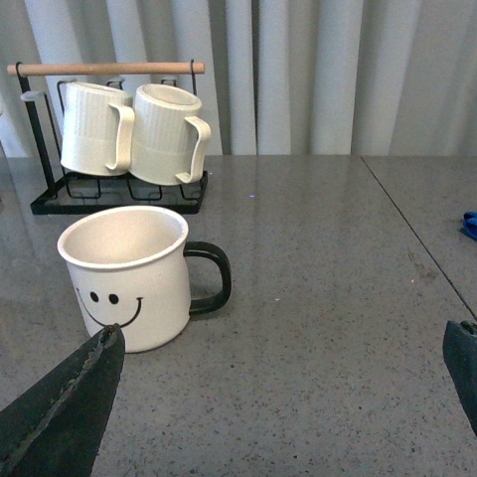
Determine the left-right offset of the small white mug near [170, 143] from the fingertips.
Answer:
left: 9.0 cm
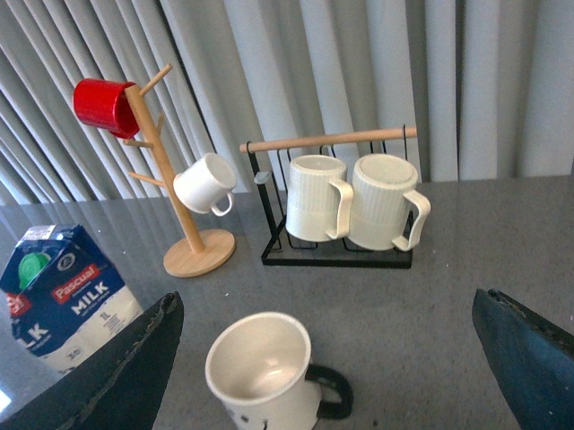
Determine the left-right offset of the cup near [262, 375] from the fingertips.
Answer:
left: 3.5 cm
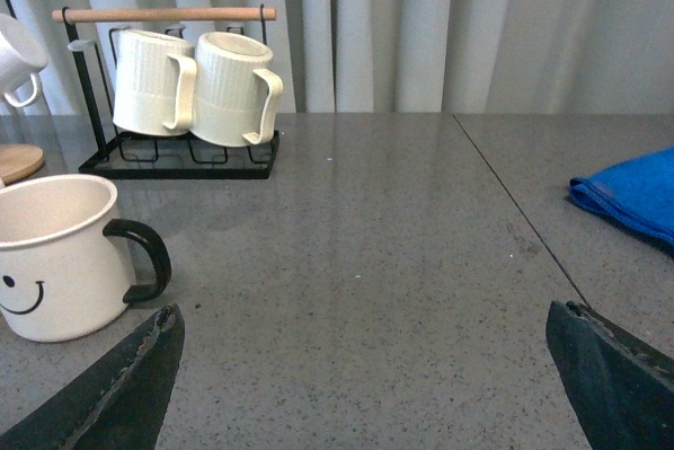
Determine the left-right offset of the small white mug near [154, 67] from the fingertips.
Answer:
left: 17.3 cm
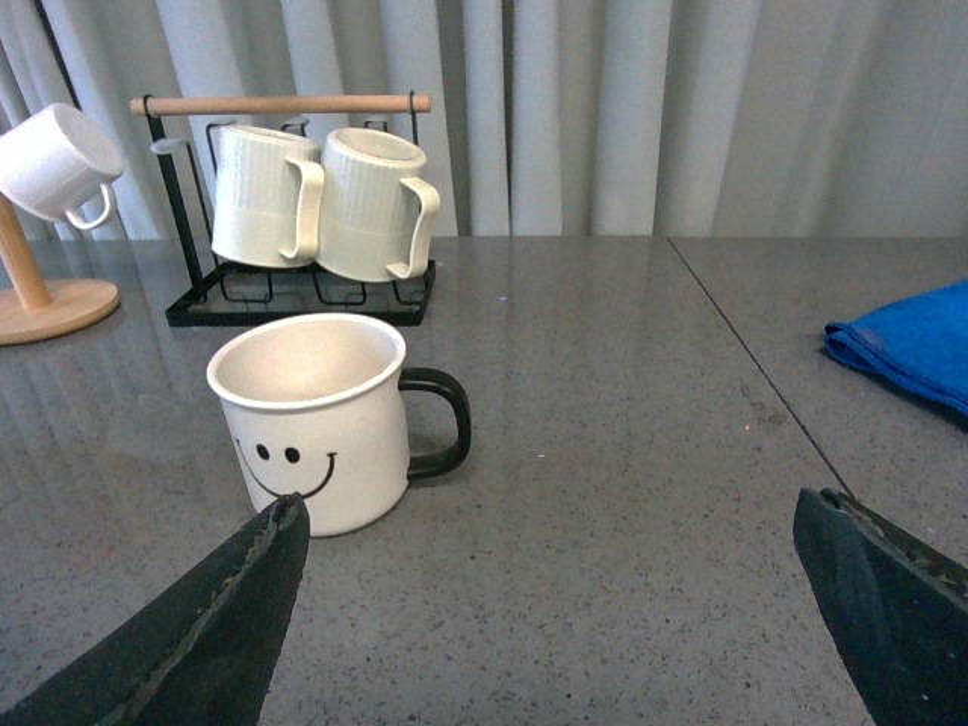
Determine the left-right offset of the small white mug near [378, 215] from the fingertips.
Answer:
left: 9.0 cm
